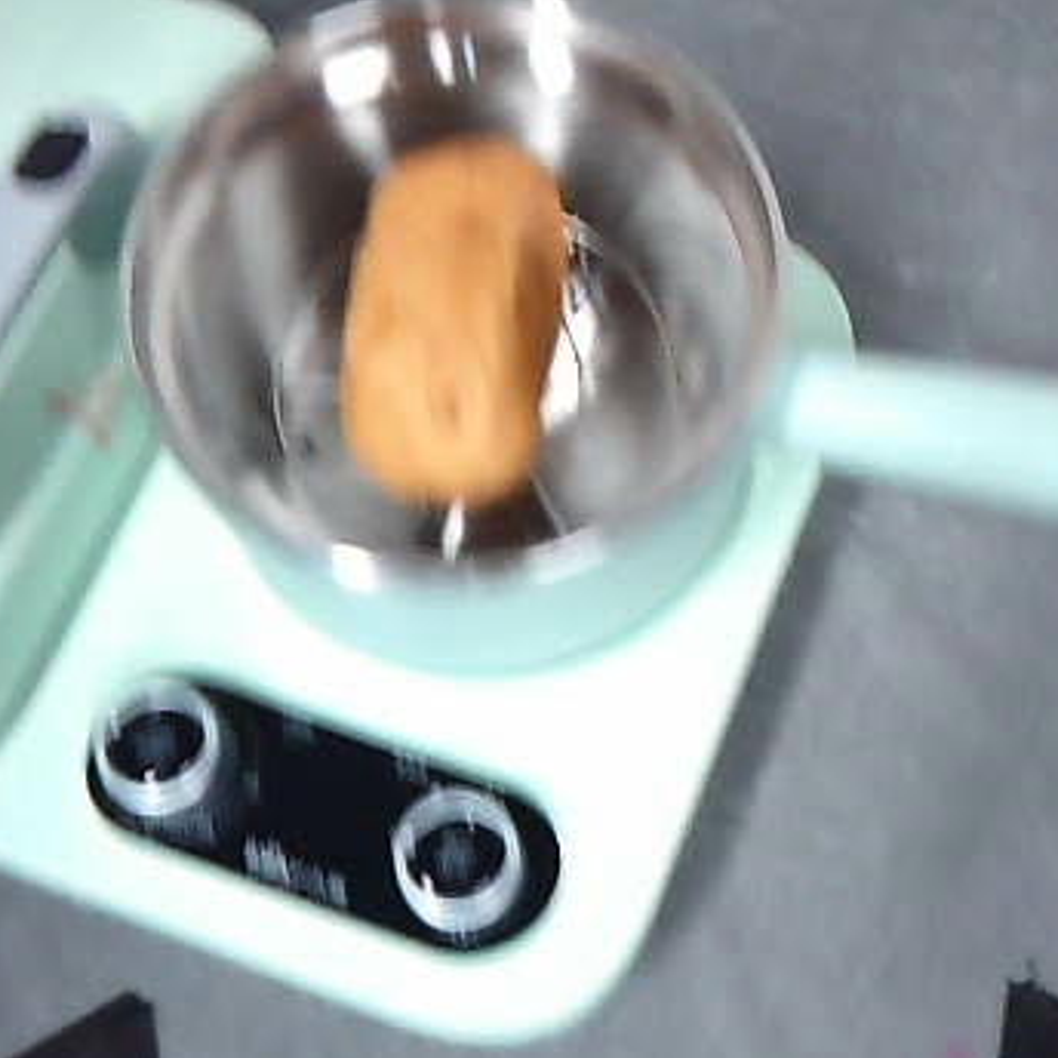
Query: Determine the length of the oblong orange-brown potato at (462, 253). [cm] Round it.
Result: approximately 9 cm
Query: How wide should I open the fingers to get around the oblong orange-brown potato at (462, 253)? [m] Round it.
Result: approximately 0.05 m
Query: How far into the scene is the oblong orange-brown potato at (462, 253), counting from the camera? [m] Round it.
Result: approximately 0.32 m
